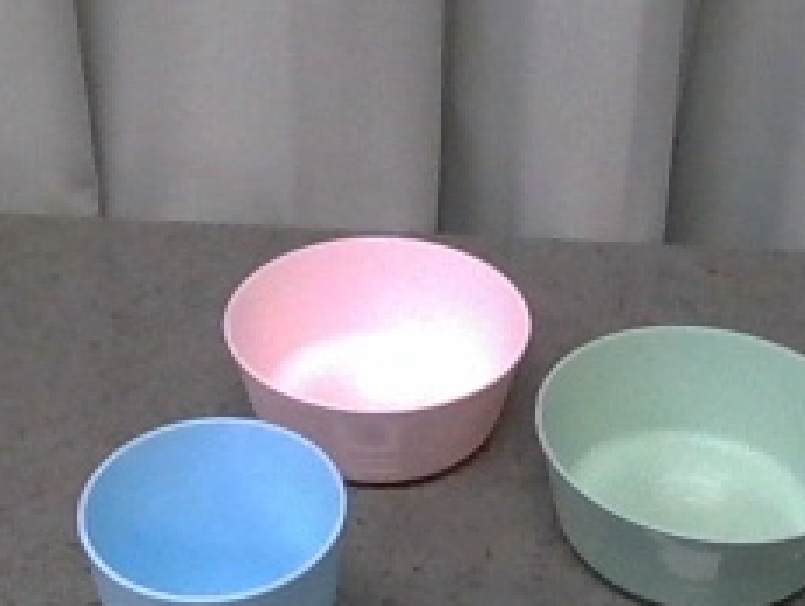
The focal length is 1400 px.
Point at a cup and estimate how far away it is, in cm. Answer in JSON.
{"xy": [211, 516], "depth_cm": 44.8}
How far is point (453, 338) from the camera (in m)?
0.592
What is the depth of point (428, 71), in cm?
66.9
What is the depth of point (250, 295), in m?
0.575
